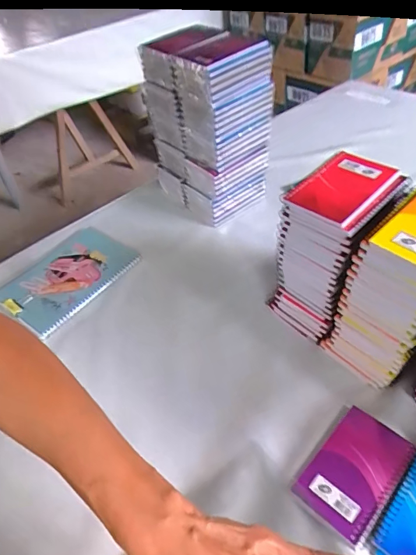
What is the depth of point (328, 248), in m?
0.52
